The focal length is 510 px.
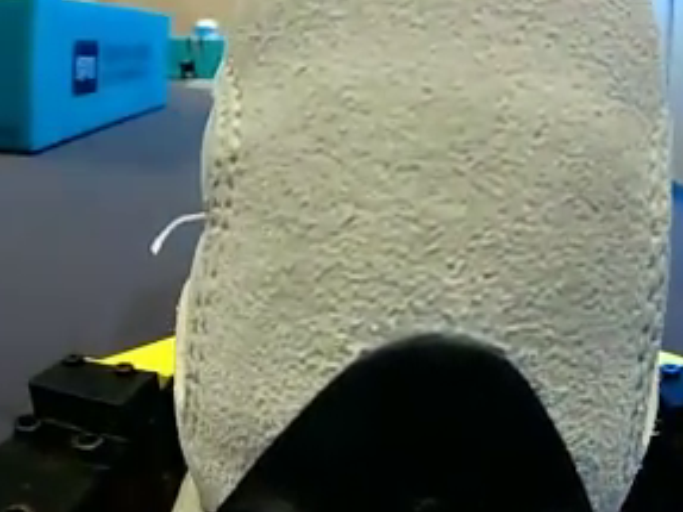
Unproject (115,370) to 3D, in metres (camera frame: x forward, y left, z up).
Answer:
(0.083, 0.040, -0.022)

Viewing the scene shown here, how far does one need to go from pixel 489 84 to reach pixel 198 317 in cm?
4.8

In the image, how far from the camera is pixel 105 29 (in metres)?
0.477

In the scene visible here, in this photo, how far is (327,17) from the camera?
0.189 ft

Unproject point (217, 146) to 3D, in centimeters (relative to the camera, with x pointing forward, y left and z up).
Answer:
(6.3, 1.6, 1.4)

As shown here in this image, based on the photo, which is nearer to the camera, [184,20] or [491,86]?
[491,86]

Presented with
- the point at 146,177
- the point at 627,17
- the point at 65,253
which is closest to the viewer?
the point at 627,17

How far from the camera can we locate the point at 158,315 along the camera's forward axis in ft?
0.623

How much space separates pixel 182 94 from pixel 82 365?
88.4cm

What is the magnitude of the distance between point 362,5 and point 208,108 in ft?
2.327

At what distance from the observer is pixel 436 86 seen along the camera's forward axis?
0.056 m

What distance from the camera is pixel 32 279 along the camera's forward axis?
0.197 meters

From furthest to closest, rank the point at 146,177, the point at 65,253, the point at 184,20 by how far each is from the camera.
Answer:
the point at 184,20 → the point at 146,177 → the point at 65,253

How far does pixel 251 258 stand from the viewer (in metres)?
0.062

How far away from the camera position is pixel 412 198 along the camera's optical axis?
0.058 metres

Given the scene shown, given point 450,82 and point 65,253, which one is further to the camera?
point 65,253

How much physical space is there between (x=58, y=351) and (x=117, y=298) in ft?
0.144

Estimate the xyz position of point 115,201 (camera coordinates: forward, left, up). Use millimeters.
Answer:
(306, 149, 29)

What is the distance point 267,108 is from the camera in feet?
0.198

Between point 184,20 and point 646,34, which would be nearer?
point 646,34

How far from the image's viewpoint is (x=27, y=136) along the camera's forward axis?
381 millimetres

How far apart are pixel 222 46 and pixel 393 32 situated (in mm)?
1925

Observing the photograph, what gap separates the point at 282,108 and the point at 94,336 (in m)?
0.147
